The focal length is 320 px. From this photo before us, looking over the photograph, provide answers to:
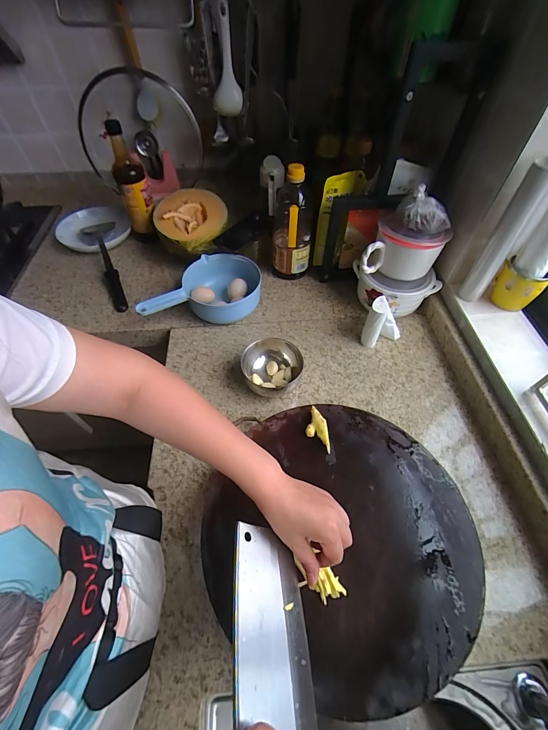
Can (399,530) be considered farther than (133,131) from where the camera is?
No

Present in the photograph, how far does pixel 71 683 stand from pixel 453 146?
2.906 feet

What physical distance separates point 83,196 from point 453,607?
1.324m

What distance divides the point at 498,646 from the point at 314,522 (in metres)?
0.296

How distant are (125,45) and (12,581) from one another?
3.282 feet

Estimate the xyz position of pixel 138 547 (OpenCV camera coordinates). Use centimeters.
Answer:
(-15.3, 20.6, 35.9)

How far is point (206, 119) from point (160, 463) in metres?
0.823

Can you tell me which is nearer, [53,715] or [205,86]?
[53,715]

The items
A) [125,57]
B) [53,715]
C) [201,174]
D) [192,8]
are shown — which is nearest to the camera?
[53,715]

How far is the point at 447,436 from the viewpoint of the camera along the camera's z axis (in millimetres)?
553

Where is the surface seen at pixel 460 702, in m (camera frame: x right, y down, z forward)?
(0.227, 0.410, 0.386)

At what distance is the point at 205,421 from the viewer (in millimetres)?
356

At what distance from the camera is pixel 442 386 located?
0.615 metres

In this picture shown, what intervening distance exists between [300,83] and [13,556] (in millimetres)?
982

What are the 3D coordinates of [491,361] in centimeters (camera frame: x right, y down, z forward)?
(38.7, -0.6, 56.6)

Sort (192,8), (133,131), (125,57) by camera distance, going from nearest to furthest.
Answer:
(192,8)
(125,57)
(133,131)

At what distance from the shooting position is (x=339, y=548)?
0.348 metres

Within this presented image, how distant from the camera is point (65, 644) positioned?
0.688 feet

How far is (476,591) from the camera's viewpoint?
1.291 feet

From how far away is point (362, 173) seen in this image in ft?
2.130

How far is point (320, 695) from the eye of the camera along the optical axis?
13.30 inches

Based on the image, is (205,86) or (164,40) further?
(205,86)

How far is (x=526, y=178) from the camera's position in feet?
1.603
